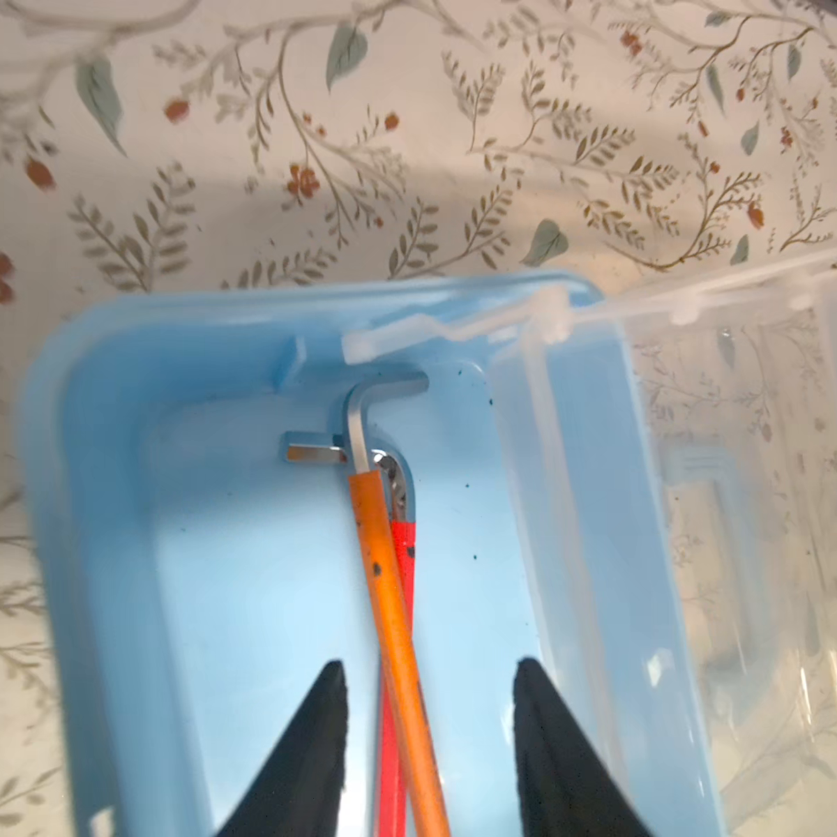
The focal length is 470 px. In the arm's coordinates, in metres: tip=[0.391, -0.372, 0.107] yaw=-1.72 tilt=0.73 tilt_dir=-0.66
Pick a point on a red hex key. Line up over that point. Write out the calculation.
Red hex key: pixel (401, 552)
Spot straight below the gripper: (330, 605)
Error right in the picture ≈ 0.025 m
Error up in the picture ≈ 0.018 m
Picture right, in the arm's axes = (cos(yaw), sin(yaw)) = (cos(-1.72), sin(-1.72)) = (-0.149, -0.989)
Picture up, in the arm's axes = (-sin(yaw), cos(yaw)) = (0.989, -0.149)
Move = error right × picture right + error up × picture up = 0.025 × (-0.149, -0.989) + 0.018 × (0.989, -0.149) = (0.014, -0.027) m
Goal = tip + move = (0.391, -0.372) + (0.014, -0.027) = (0.405, -0.399) m
Distance to move = √(0.014² + (-0.027)²) = 0.030 m
Already lined up (within 0.02 m)? 0.030 ≥ 0.02, so no
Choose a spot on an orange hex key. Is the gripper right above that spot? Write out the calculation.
Orange hex key: pixel (388, 602)
Spot straight below the gripper: (330, 605)
Error right in the picture ≈ 0.016 m
Error up in the picture ≈ 0.003 m
Picture right, in the arm's axes = (cos(yaw), sin(yaw)) = (cos(-1.72), sin(-1.72)) = (-0.149, -0.989)
Picture up, in the arm's axes = (-sin(yaw), cos(yaw)) = (0.989, -0.149)
Move = error right × picture right + error up × picture up = 0.016 × (-0.149, -0.989) + 0.003 × (0.989, -0.149) = (0.001, -0.016) m
Goal = tip + move = (0.391, -0.372) + (0.001, -0.016) = (0.392, -0.388) m
Distance to move = √(0.001² + (-0.016)²) = 0.016 m
Lined up (within 0.02 m)? 0.016 < 0.02, so yes
